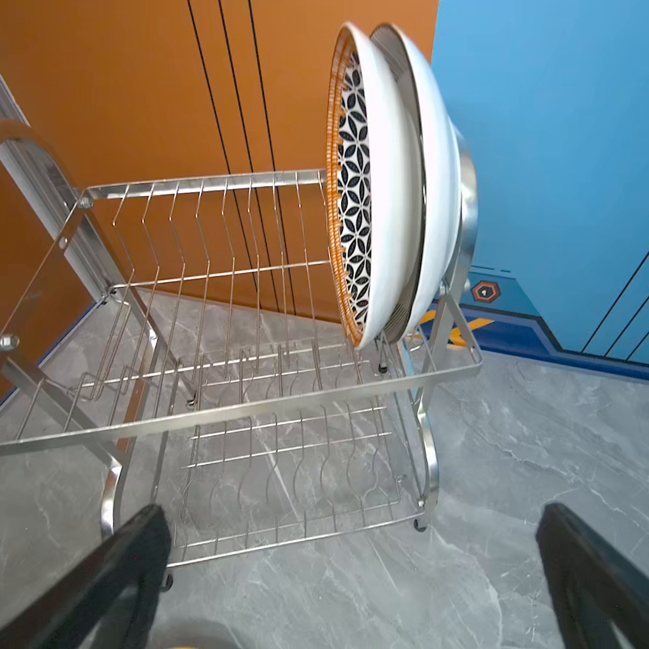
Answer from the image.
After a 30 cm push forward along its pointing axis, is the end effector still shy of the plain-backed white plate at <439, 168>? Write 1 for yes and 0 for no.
0

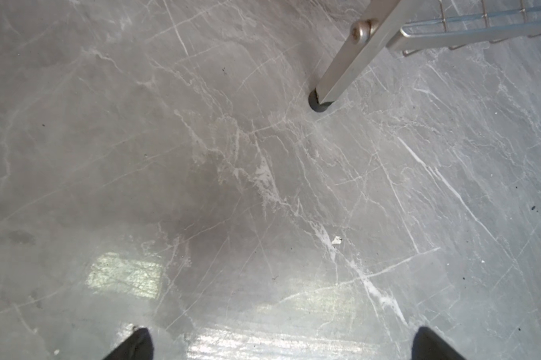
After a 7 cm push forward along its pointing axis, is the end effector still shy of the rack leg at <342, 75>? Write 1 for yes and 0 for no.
1

